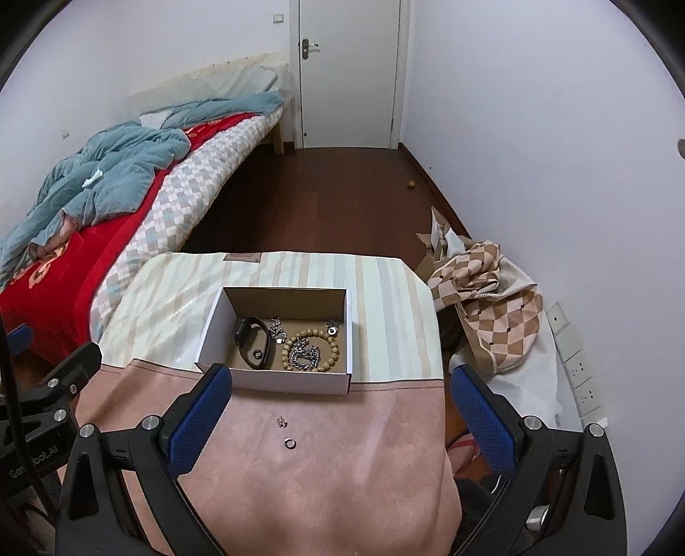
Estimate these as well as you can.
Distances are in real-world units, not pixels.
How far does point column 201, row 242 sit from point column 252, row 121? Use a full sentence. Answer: The direct distance between point column 252, row 121 and point column 201, row 242 works out to 0.74 m.
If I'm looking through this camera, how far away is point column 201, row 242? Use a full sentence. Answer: The estimated depth of point column 201, row 242 from the camera is 1.20 m.
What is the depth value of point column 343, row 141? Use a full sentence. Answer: From the lens, point column 343, row 141 is about 2.08 m away.
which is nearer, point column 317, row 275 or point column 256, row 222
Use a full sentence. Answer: The nearer to the camera, of point column 317, row 275 and point column 256, row 222, is point column 317, row 275.
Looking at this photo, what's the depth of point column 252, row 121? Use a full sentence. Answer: The distance from the camera to point column 252, row 121 is 1.21 m.
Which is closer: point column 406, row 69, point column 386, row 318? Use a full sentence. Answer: Between point column 386, row 318 and point column 406, row 69, the nearer to the camera turns out to be point column 386, row 318.
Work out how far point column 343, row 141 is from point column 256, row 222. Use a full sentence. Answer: The segment joining point column 343, row 141 and point column 256, row 222 has a length of 1.32 m.
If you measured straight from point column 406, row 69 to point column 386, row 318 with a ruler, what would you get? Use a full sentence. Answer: Point column 386, row 318 lies at a distance from point column 406, row 69 of about 2.23 m.
